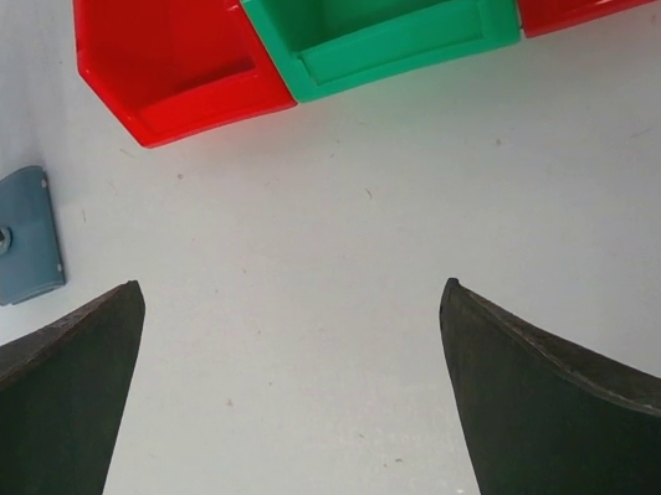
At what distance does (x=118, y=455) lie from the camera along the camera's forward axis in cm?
40.3

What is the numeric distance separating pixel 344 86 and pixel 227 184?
0.369ft

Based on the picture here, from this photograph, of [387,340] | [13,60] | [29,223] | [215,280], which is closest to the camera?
[387,340]

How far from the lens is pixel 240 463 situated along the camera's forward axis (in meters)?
0.35

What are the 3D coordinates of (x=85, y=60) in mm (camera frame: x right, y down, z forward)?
(-148, -113, 309)

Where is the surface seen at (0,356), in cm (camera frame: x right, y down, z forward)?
(-5.8, 1.9, 9.0)

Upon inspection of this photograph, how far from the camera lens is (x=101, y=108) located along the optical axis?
41.2 cm

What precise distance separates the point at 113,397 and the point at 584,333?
226 mm

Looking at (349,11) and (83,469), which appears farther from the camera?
(349,11)

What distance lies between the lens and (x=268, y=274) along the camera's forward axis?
1.131ft

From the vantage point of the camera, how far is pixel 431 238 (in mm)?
300

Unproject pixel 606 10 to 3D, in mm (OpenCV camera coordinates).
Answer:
(120, -104, 238)

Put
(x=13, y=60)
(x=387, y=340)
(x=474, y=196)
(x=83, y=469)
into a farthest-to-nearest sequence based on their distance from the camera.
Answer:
(x=13, y=60)
(x=387, y=340)
(x=474, y=196)
(x=83, y=469)

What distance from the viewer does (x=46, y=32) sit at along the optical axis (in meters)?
0.44

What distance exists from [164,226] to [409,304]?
18.8 cm

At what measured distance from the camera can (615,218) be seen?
262mm

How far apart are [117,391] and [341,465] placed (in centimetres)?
22.8

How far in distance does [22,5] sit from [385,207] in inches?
15.48

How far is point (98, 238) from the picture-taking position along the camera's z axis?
0.41 metres

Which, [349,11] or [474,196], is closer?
[474,196]

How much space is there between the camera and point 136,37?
0.34 metres

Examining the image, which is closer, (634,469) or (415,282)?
(634,469)

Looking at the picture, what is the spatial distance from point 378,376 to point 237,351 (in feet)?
0.33
